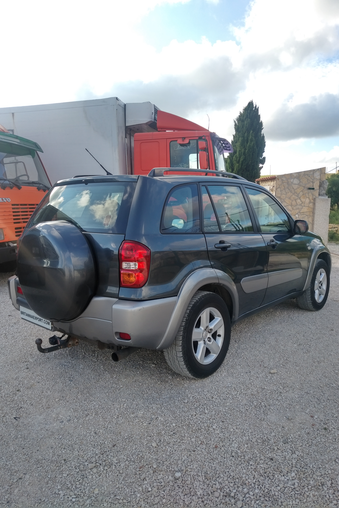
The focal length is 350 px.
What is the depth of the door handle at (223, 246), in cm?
282.1
